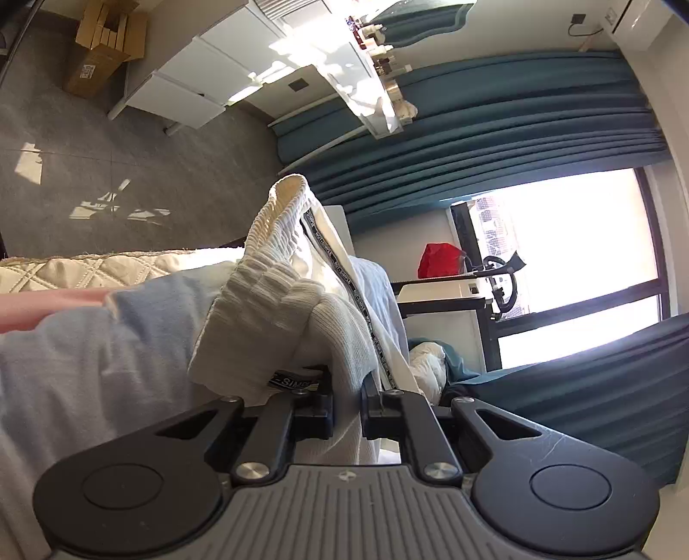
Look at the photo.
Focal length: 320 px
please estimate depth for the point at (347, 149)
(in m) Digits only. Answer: 1.743
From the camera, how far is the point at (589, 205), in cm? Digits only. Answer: 148.8
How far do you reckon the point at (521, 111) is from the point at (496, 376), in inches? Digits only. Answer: 59.4
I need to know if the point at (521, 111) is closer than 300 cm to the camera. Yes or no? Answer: yes
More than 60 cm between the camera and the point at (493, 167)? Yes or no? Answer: yes
